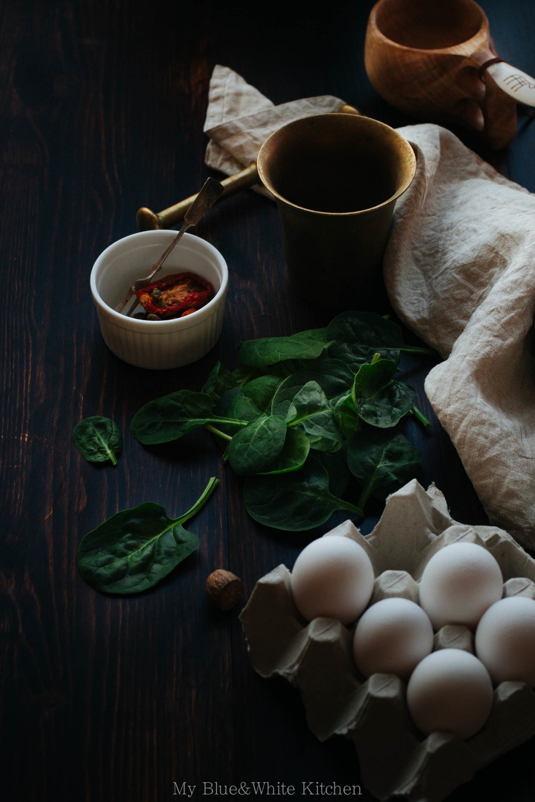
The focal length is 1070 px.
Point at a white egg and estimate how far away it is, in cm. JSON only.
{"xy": [332, 579], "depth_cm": 52.7}
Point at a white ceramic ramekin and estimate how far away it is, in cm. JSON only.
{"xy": [158, 333], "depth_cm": 64.0}
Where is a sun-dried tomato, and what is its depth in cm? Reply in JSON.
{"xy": [175, 295], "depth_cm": 67.2}
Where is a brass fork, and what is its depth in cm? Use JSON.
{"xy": [188, 223], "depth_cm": 68.4}
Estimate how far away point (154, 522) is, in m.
0.598
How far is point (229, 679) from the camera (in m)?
0.556
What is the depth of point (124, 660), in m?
0.561
